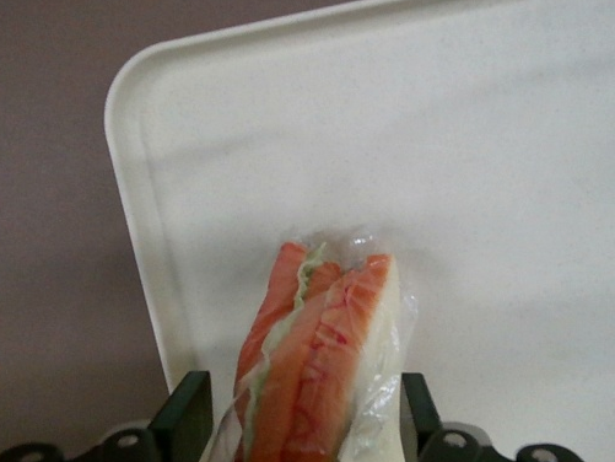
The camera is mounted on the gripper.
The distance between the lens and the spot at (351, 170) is 21 cm.
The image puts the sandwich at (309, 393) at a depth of 15 cm.
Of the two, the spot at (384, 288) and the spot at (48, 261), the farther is the spot at (48, 261).
